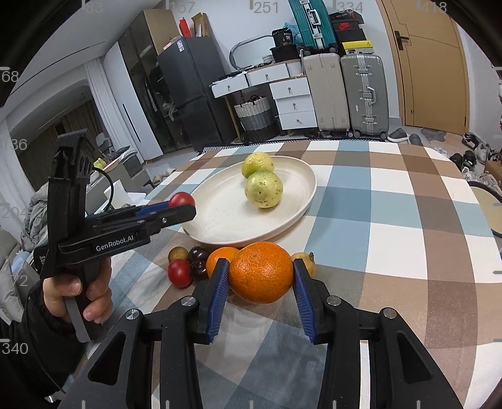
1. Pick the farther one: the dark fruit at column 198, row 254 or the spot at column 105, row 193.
the spot at column 105, row 193
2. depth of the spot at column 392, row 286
13.9 cm
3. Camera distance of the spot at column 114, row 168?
112.4 cm
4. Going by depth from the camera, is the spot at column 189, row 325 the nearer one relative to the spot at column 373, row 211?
yes
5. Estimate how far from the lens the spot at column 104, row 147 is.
293.9 cm
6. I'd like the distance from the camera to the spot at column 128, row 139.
287.2 cm
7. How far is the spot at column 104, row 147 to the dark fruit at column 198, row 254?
457.3 cm
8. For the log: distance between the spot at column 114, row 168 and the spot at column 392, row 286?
164.0 cm
